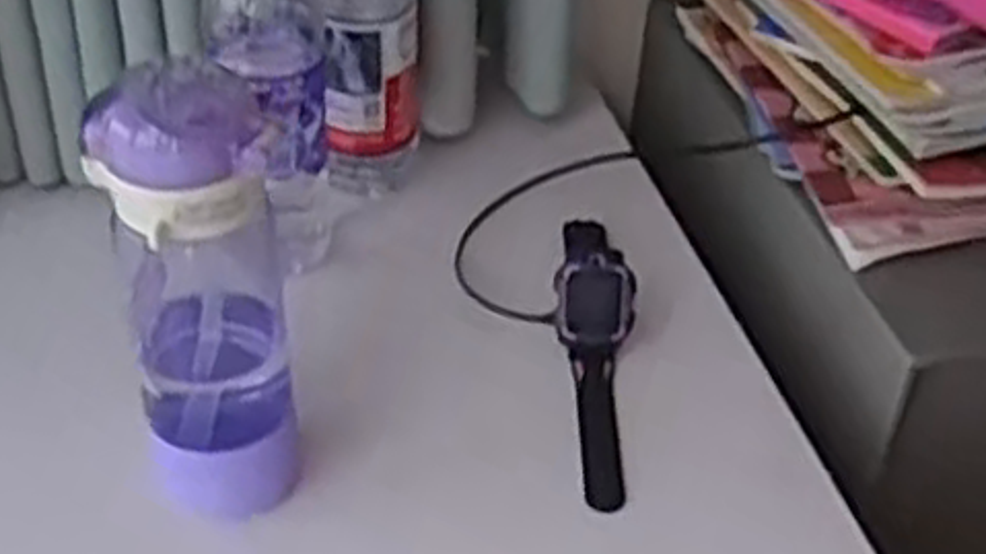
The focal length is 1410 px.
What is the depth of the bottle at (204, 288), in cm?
61.5
